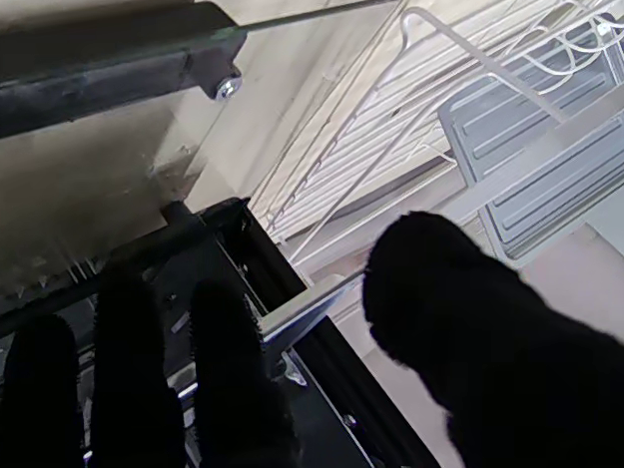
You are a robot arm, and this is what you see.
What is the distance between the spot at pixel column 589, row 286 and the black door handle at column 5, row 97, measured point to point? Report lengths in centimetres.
92.5
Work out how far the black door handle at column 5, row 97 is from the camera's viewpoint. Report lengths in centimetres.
11.4
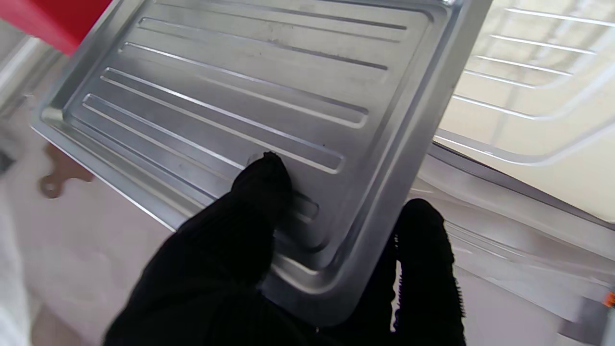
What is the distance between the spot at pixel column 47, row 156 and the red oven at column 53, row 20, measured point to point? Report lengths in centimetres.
40.9
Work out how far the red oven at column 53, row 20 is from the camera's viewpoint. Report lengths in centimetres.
27.1
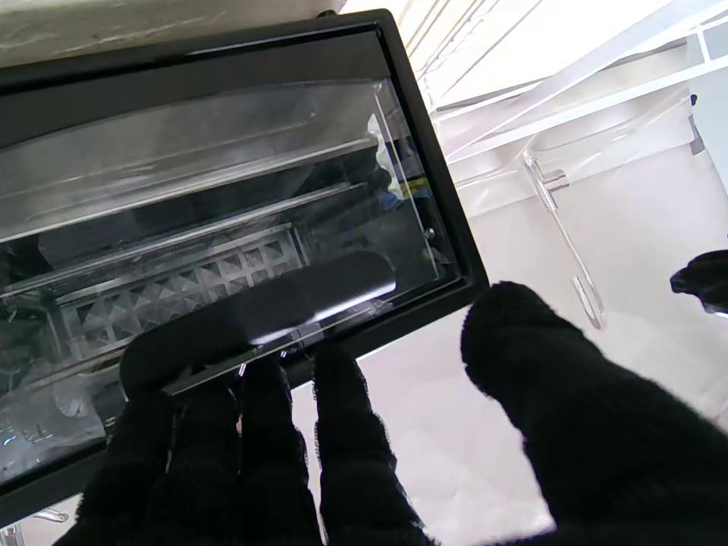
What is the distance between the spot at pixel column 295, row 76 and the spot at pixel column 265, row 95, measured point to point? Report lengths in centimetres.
2.0
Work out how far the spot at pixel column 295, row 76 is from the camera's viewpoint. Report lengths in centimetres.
21.2
